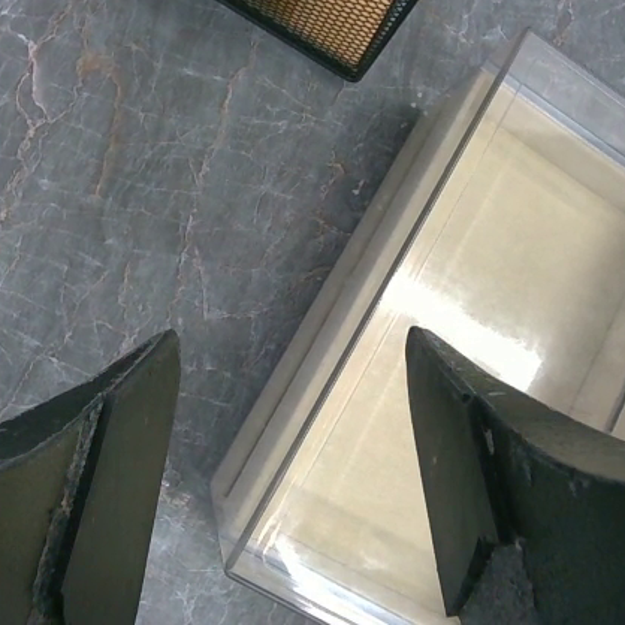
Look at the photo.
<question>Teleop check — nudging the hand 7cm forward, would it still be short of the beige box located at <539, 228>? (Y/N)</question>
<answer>Y.</answer>
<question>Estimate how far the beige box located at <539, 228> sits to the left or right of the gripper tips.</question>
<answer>Right 12.3cm.</answer>
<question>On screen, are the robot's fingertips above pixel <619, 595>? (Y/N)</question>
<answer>Y.</answer>
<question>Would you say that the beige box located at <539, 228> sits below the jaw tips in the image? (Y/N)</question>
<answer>N.</answer>
